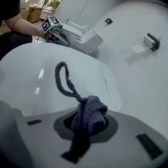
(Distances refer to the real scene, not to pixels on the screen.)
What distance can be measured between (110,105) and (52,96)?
278mm

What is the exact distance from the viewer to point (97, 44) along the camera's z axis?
1.941ft

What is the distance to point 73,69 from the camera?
7.61 inches

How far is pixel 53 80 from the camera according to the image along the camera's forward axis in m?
0.137

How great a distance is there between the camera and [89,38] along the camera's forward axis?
20.36 inches

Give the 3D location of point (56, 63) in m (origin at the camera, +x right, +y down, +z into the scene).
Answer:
(-0.100, -0.073, 0.158)

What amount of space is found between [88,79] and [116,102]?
0.868 ft

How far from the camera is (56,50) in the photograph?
0.174 meters

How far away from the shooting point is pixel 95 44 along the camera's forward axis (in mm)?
581

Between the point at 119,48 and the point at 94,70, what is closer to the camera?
the point at 94,70

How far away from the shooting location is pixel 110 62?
60.8cm

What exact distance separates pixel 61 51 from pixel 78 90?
186mm

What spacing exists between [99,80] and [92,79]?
5.3cm

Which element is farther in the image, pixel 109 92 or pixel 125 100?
pixel 125 100

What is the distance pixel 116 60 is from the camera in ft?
1.773

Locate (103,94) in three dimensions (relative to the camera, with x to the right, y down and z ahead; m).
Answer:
(0.098, 0.053, 0.240)

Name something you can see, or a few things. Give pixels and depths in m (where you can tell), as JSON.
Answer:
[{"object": "lid", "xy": [45, 82], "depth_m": 0.122}, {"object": "cloth", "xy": [88, 112]}]

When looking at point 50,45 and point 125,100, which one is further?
point 125,100
